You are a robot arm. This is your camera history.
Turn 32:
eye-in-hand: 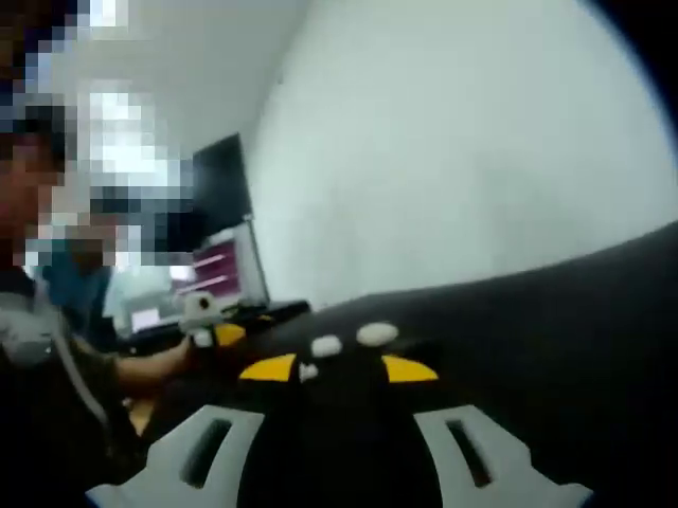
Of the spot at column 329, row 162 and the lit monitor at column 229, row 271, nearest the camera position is the lit monitor at column 229, row 271.
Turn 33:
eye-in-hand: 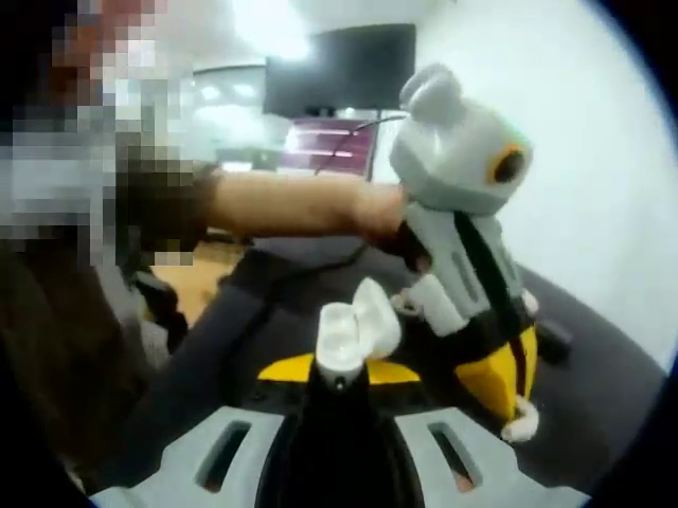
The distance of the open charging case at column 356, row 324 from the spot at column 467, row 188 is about 90 mm.
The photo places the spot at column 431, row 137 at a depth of 86 mm.
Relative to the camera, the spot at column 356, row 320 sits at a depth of 119 mm.
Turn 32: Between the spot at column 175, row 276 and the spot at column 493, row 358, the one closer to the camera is the spot at column 493, row 358.
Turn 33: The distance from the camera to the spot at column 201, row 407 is 74 mm.
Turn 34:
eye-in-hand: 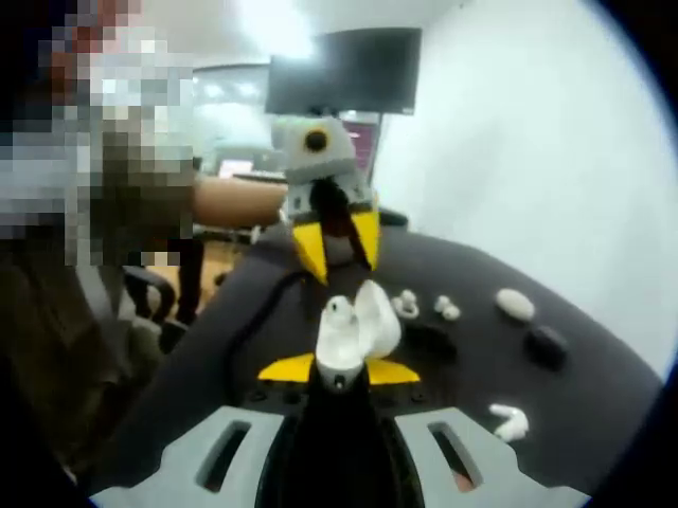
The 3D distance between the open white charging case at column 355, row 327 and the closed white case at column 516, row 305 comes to 236 mm.
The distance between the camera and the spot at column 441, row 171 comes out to 999 mm.
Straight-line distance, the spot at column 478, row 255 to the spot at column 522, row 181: 302 mm.
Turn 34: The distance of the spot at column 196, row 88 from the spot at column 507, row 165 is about 3169 mm.
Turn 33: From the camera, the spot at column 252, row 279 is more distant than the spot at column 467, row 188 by 119 mm.
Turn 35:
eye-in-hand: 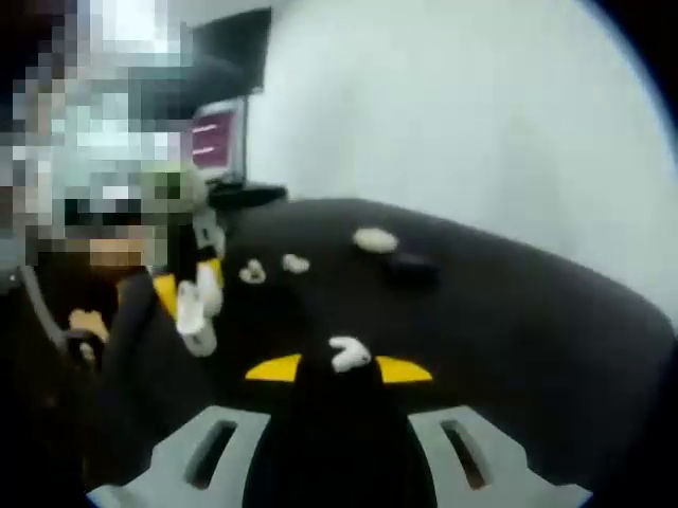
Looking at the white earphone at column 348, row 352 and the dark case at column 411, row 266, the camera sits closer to the white earphone.
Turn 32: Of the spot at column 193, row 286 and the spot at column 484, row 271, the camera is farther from the spot at column 193, row 286.
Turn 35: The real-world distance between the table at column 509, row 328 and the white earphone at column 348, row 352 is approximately 143 mm.
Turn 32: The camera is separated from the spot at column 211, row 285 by 743 mm.
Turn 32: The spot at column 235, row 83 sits 1136 mm from the camera.
